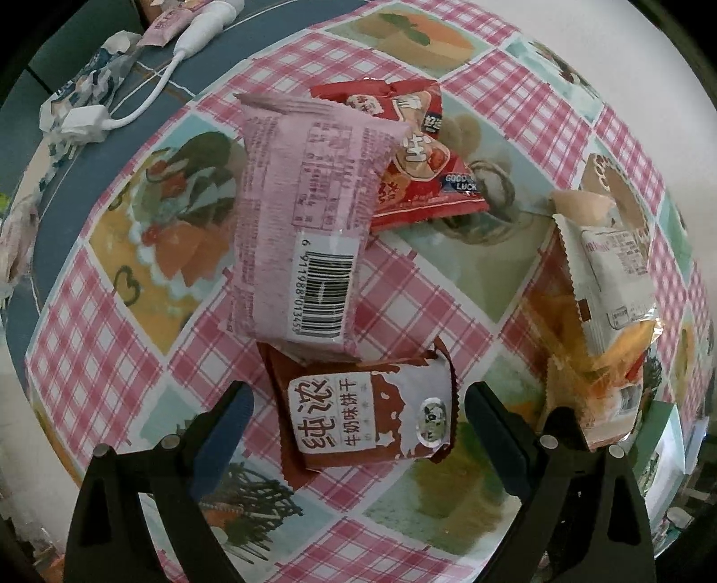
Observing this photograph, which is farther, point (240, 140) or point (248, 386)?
point (240, 140)

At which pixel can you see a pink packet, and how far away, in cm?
[305,224], 8.1 cm

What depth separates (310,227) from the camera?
0.081m

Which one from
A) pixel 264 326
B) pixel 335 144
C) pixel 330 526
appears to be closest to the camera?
pixel 335 144

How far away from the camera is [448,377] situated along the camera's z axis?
10.5 cm

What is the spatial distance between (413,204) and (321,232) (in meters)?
0.056

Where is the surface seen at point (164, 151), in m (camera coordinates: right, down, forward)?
(-0.128, -0.104, 0.127)

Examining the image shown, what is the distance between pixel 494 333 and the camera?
13.1cm

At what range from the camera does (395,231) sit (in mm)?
132

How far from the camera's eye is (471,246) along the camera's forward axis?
0.134 meters

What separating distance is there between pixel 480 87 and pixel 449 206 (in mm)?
135

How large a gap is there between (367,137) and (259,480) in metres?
0.159

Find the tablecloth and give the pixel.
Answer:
(112, 359)

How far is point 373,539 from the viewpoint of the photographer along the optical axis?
11.7cm

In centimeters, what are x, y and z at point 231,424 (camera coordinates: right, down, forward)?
(-4.6, 4.2, 8.6)

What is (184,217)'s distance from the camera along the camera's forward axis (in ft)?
0.410

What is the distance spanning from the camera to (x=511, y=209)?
0.139 metres

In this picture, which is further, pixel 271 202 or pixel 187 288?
pixel 187 288

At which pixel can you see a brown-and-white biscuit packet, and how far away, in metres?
(365, 415), 0.099 metres

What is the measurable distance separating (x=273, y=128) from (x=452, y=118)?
132 mm
